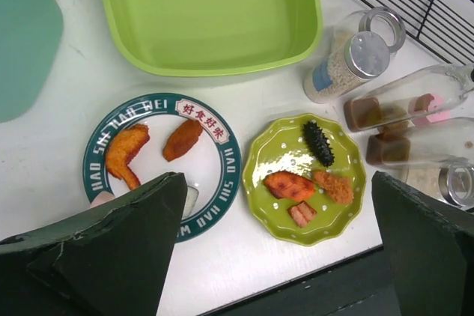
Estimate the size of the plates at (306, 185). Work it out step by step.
True size ≈ 18.9 cm
Edges: (288, 118), (321, 240)
Size in pixels = √((321 - 288)² + (240 - 118)²) = 126 px
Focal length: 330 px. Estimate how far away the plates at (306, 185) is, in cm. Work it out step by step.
Depth = focal length × true size / size in pixels = 330 × 18.9 / 126 = 49.5 cm
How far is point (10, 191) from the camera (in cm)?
39.6
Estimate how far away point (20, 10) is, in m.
0.317
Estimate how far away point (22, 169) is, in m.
0.401
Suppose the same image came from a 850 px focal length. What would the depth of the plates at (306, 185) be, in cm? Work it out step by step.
Depth = focal length × true size / size in pixels = 850 × 18.9 / 126 = 127.5 cm
